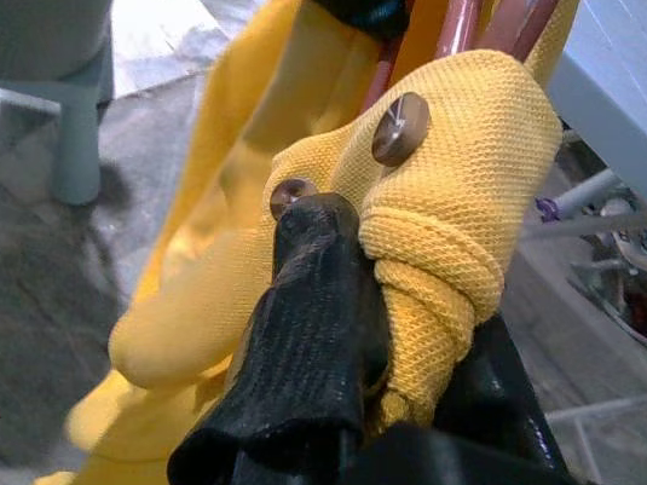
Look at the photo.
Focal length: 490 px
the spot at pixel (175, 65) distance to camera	1.070 meters
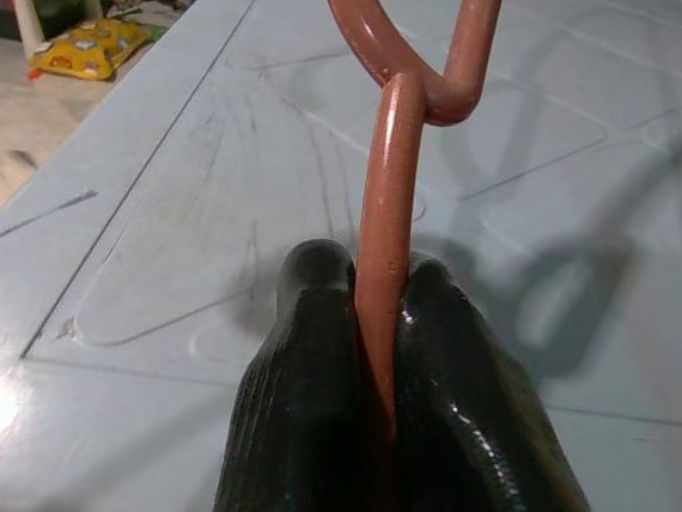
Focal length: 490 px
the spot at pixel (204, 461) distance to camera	0.097 meters
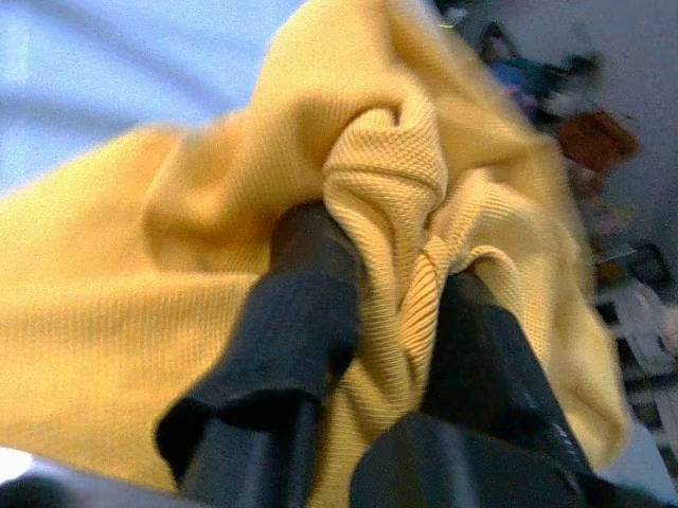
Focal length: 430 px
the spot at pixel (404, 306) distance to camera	0.076 meters
